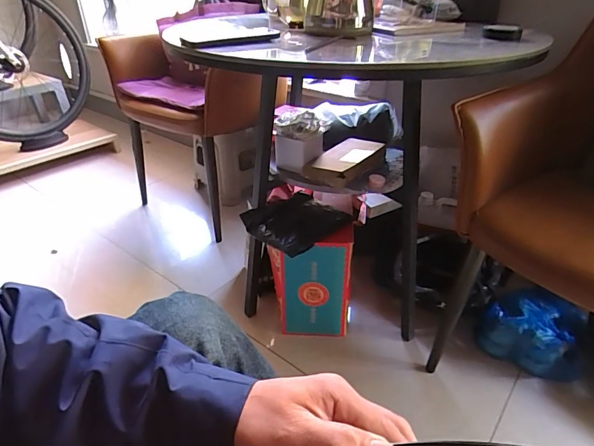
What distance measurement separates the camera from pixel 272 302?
1.118m

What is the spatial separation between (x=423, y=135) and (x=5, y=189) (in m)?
1.739

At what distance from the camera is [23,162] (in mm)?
1823

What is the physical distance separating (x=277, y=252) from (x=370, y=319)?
364 millimetres

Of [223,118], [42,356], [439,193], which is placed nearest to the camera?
[42,356]

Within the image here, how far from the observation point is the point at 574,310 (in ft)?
3.251

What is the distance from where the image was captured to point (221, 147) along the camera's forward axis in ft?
5.393

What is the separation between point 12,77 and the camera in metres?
1.725

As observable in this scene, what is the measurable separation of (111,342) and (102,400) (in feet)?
0.139

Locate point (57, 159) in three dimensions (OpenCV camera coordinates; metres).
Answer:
(-1.110, -0.293, 1.878)

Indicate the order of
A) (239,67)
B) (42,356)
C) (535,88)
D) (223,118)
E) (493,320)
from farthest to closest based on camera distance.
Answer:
1. (223,118)
2. (493,320)
3. (535,88)
4. (239,67)
5. (42,356)

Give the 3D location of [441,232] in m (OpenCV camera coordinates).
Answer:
(0.402, 0.026, 1.128)

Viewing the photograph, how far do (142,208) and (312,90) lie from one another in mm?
820

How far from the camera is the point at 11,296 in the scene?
344 mm

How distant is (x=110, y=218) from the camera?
1.894 m

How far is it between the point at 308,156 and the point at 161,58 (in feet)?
2.424

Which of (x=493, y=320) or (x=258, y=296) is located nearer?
(x=493, y=320)

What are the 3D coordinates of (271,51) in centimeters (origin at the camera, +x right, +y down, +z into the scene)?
(-4.4, -29.8, 70.4)

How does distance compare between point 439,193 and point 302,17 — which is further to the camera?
point 439,193

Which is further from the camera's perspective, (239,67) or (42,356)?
(239,67)

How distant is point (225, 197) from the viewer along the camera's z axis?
1.604 meters

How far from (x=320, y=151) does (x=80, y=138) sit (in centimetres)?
151.1

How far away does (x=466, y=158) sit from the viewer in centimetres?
70.5
